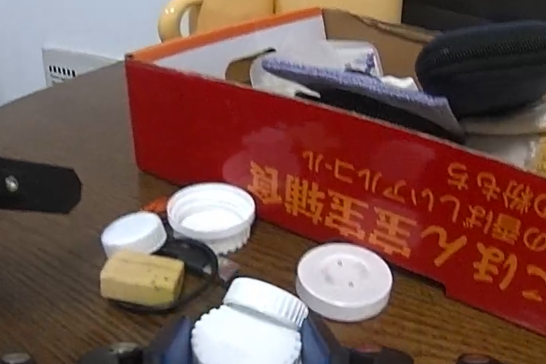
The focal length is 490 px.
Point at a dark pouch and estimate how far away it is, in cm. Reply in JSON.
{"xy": [497, 67], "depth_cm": 17.8}
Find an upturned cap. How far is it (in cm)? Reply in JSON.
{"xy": [211, 213], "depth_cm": 22.9}
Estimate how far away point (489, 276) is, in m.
0.18
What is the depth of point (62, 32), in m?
1.15
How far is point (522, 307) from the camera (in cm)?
17.7
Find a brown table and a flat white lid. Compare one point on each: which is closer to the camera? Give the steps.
Brown table: at (12, 263), depth ≈ 22.0 cm
Flat white lid: at (344, 280), depth ≈ 19.9 cm
Comparison: 19.9 < 22.0
Closer to the camera: flat white lid
